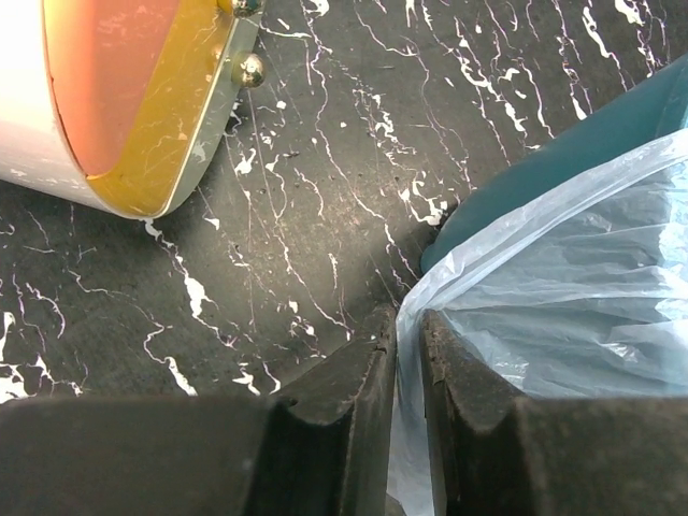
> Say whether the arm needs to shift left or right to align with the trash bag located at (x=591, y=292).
Right.
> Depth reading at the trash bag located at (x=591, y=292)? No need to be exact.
Around 13 cm.
